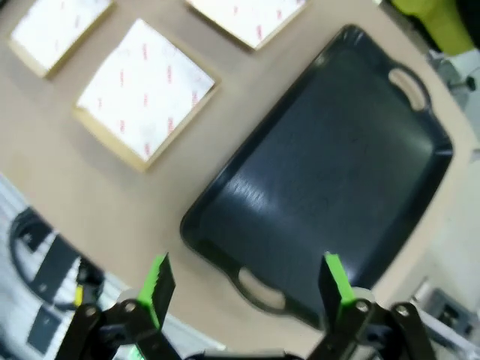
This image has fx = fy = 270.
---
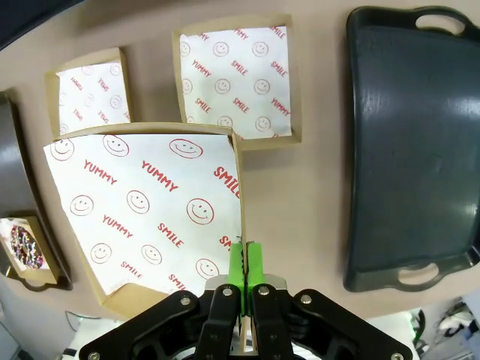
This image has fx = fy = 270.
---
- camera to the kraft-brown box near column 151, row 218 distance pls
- About 162 millimetres.
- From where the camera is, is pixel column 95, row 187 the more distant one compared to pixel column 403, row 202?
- No.
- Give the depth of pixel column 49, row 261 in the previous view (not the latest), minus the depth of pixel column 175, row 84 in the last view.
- 128 millimetres.
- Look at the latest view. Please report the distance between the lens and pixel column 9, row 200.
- About 395 millimetres.
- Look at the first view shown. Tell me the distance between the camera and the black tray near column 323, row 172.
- About 351 millimetres.
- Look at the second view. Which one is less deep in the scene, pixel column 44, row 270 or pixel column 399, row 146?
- Pixel column 399, row 146.
